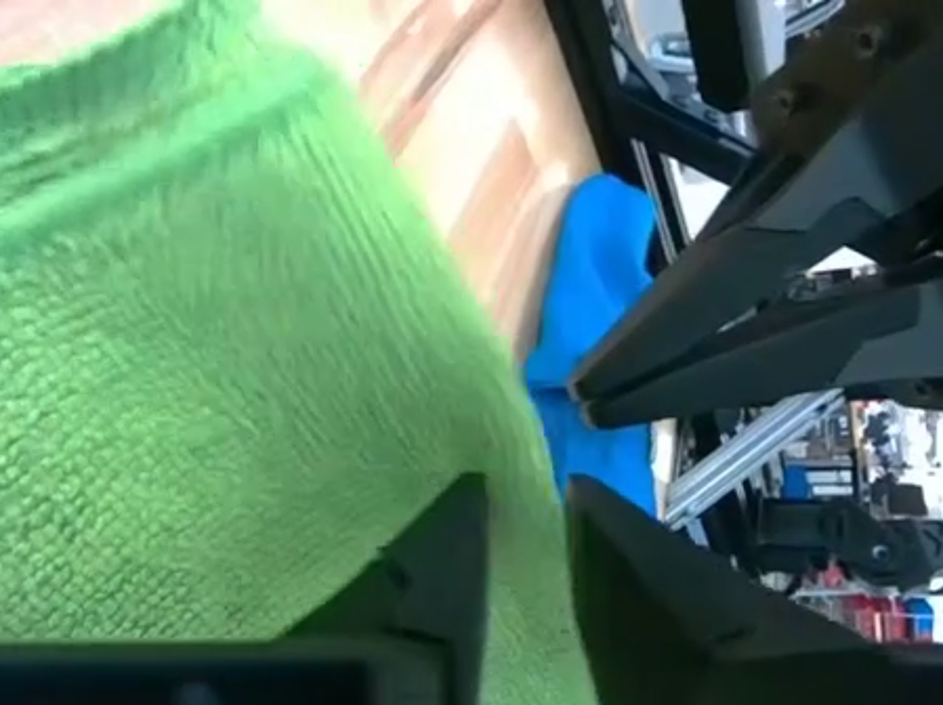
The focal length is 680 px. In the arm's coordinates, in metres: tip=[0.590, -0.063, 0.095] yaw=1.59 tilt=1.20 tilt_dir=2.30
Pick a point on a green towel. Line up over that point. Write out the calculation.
Green towel: at (154, 374)
Going straight down, the gripper lands at: (267, 521)
Error right in the image ≈ -0.026 m
Error up in the image ≈ 0.024 m
Image right, in the arm's axes = (cos(yaw), sin(yaw)) = (cos(1.59), sin(1.59)) = (-0.019, 1.000)
Image up, in the arm's axes = (-sin(yaw), cos(yaw)) = (-1.000, -0.019)
Move = error right × image right + error up × image up = -0.026 × (-0.019, 1.000) + 0.024 × (-1.000, -0.019) = (-0.024, -0.026) m
Target = tip + move = (0.590, -0.063) + (-0.024, -0.026) = (0.566, -0.089) m
Distance to move = √((-0.024)² + (-0.026)²) = 0.035 m
Lined up before the move (within 0.02 m)? 0.035 ≥ 0.02, so no
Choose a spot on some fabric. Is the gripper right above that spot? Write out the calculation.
Fabric: at (597, 275)
Going straight down, the gripper lands at: (267, 521)
Error right in the image ≈ 0.156 m
Error up in the image ≈ 0.117 m
Image right, in the arm's axes = (cos(yaw), sin(yaw)) = (cos(1.59), sin(1.59)) = (-0.019, 1.000)
Image up, in the arm's axes = (-sin(yaw), cos(yaw)) = (-1.000, -0.019)
Move = error right × image right + error up × image up = 0.156 × (-0.019, 1.000) + 0.117 × (-1.000, -0.019) = (-0.120, 0.154) m
Target = tip + move = (0.590, -0.063) + (-0.120, 0.154) = (0.470, 0.091) m
Distance to move = √((-0.120)² + 0.154²) = 0.195 m
Lined up (within 0.02 m)? 0.195 ≥ 0.02, so no
